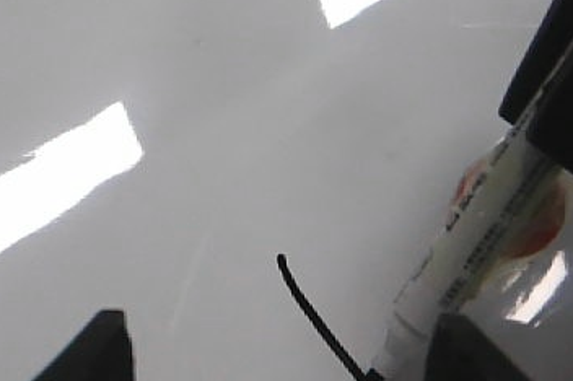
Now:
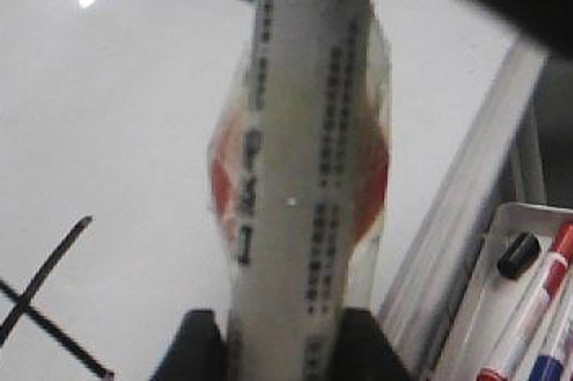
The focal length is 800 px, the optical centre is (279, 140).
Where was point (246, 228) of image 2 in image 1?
moved
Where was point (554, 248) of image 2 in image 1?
out of view
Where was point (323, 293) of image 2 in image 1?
moved
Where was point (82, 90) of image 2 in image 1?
[454, 131]
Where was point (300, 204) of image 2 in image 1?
moved
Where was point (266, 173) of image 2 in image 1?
moved
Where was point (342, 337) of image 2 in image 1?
on the gripper
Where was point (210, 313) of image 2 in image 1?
on the gripper
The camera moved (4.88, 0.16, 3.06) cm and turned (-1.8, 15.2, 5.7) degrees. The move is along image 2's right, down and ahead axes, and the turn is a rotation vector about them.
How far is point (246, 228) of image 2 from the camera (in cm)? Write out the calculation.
In image 1: it moved, so can't triangulate
Estimated depth: about 10.5 cm
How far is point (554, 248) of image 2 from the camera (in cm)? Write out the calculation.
In image 1: out of view, so can't triangulate
Estimated depth: about 53.5 cm
